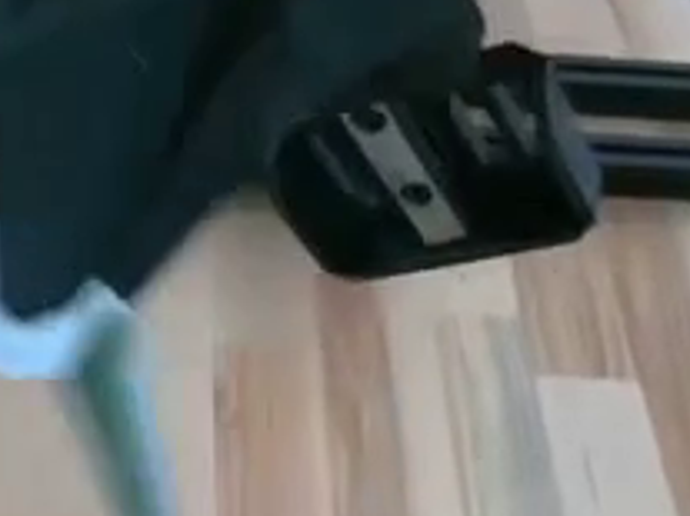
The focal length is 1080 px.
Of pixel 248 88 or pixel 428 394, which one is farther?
pixel 428 394

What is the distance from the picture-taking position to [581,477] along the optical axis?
1.411ft

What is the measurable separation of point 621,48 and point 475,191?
16.40 inches

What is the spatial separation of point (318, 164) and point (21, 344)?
11.5 cm

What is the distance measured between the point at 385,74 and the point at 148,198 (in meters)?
0.055

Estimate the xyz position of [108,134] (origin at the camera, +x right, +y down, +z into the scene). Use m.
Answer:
(-0.027, -0.014, 0.121)

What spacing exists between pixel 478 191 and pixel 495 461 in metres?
0.233

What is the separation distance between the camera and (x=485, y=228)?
0.214 metres

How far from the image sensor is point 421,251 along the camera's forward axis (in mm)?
220

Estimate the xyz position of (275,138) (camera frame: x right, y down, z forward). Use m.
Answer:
(-0.010, -0.015, 0.143)

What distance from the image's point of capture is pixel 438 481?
414 mm

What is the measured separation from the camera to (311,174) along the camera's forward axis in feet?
0.730

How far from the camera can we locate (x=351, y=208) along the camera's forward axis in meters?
0.231

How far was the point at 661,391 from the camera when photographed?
0.467 meters

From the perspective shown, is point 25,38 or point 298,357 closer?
point 25,38

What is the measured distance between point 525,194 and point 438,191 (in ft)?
0.060

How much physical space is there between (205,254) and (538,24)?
243mm

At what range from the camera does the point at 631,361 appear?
475 millimetres

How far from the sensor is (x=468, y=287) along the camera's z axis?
48.3cm

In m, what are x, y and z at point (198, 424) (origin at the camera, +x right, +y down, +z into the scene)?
(-0.056, 0.063, 0.407)
